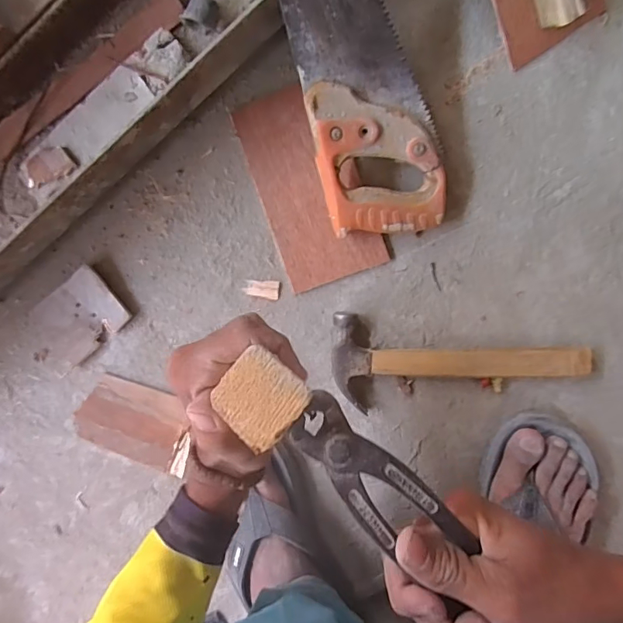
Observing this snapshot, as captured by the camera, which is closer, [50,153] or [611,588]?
[611,588]

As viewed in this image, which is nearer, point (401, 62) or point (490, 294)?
point (401, 62)

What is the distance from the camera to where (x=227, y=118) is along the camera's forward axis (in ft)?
1.517

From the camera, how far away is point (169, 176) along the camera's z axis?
0.472 metres

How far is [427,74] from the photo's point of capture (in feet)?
1.462

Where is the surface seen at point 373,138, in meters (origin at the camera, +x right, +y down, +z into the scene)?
(0.055, -0.155, 0.407)

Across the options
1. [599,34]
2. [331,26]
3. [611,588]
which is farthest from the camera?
[599,34]

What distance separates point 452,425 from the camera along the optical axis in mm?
477

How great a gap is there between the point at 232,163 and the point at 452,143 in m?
0.221

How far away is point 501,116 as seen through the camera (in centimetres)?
44.1

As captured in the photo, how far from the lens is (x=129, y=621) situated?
0.272 metres

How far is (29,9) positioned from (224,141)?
18.8cm

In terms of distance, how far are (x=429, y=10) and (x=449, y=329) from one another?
31.1 centimetres

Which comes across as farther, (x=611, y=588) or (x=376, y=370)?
(x=376, y=370)

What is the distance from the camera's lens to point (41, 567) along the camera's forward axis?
20.75 inches

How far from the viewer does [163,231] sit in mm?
480

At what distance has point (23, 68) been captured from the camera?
41.0 cm

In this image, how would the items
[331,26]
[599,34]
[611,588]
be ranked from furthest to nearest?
[599,34]
[331,26]
[611,588]

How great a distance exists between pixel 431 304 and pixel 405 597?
0.290m

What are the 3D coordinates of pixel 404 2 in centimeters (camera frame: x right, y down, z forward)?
(9.0, -29.9, 44.0)

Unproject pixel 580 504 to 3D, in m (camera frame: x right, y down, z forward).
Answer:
(0.257, 0.184, 0.434)

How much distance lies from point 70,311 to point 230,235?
0.192m

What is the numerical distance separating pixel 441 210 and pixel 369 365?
16.5 cm
